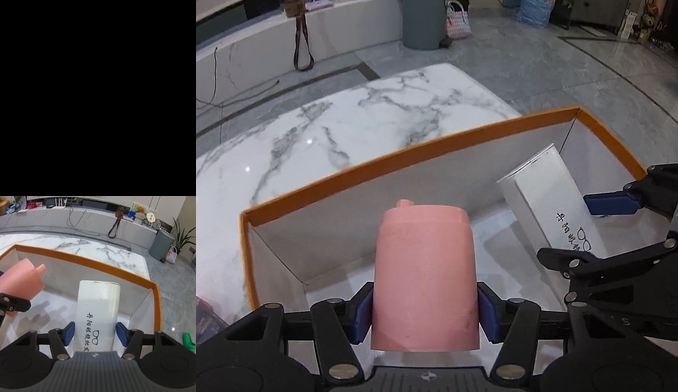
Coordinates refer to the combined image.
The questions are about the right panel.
Of the pair the pink bottle located at (425, 275) and the spot at pixel (642, 66), the one farther out is the spot at pixel (642, 66).
The estimated distance from the orange-rimmed open box located at (411, 150) to the pink bottle located at (425, 275) is 9.6 centimetres.
The scene depth at the spot at pixel (502, 103) is 43.7 centimetres.
The direct distance between the spot at pixel (502, 103) and the spot at pixel (270, 232) works out to 38.5 centimetres.
The image puts the white marble tabletop located at (351, 126) at a depth of 38.2 centimetres.
In this image, the spot at pixel (559, 49) is behind the spot at pixel (385, 287) by roughly 160.5 centimetres.
